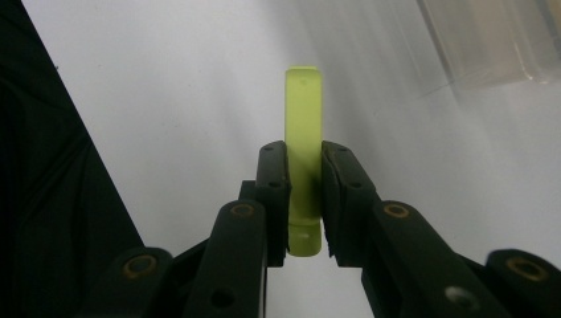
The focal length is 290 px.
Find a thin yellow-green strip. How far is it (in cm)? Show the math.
Pixel: (303, 133)
Endpoints: (303, 66), (303, 256)
Apparent size = 256 − 66 = 190 px
Real size ≈ 6.1 cm
Depth = focal length × real size / apparent size = 290 × 6.1 / 190 = 9.3 cm
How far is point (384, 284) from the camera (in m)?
0.063
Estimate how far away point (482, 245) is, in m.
0.187
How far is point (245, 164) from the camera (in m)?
0.194
